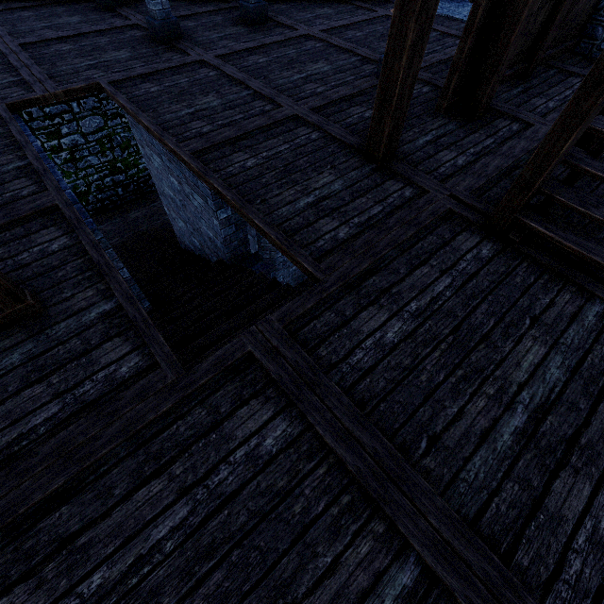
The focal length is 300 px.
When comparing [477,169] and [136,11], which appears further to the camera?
[136,11]

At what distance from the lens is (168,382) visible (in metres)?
2.40

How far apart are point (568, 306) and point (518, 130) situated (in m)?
3.62

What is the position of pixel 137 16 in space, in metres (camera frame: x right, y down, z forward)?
(-4.24, -7.36, 7.78)

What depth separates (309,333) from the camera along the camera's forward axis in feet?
8.91

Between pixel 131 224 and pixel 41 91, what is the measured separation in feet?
29.1

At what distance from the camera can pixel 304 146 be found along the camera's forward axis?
4496mm

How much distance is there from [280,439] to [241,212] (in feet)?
8.62

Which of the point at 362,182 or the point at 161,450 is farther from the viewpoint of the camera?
the point at 362,182

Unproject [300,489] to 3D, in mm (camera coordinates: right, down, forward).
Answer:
(-10, 1265, 2039)

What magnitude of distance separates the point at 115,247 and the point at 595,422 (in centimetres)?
1401

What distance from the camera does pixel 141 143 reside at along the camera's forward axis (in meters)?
5.86

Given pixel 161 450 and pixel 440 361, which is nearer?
pixel 161 450

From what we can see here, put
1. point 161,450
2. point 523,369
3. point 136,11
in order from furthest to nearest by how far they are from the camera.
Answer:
point 136,11 > point 523,369 > point 161,450

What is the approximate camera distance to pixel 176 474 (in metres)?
2.07

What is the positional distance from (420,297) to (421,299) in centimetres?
2

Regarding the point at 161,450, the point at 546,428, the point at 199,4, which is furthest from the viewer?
the point at 199,4

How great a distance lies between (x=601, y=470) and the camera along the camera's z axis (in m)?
2.15

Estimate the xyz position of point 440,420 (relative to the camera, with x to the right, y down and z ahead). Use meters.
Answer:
(1.06, 0.91, 2.32)

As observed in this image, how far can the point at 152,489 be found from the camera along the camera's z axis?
2.02m

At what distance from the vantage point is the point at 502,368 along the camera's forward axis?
2.58 meters

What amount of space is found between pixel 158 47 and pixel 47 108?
6.97 meters

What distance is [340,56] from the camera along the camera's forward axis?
6.66m
